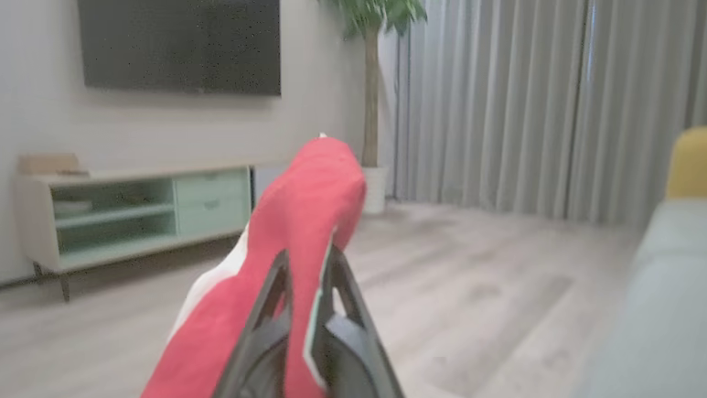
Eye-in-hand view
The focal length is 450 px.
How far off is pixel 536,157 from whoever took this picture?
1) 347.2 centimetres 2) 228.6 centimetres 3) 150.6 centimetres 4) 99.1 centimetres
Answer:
1) 347.2 centimetres
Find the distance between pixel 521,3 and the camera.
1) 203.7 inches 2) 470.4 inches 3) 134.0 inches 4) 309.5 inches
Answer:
3) 134.0 inches
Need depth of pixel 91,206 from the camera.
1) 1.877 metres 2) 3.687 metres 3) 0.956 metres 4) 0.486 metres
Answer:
1) 1.877 metres
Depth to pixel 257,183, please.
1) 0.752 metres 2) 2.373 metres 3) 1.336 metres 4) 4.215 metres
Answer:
2) 2.373 metres
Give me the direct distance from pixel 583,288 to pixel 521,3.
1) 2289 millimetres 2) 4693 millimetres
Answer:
1) 2289 millimetres
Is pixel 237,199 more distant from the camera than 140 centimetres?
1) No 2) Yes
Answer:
2) Yes
